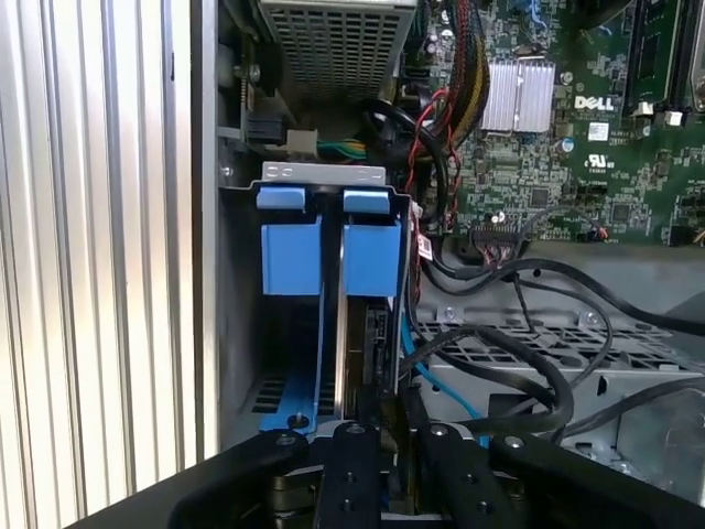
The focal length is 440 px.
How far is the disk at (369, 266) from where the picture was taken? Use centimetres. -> about 16.2 cm
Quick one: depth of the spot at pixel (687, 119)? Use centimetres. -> about 28.9 cm
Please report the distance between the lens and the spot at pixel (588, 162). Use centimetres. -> about 29.2 cm
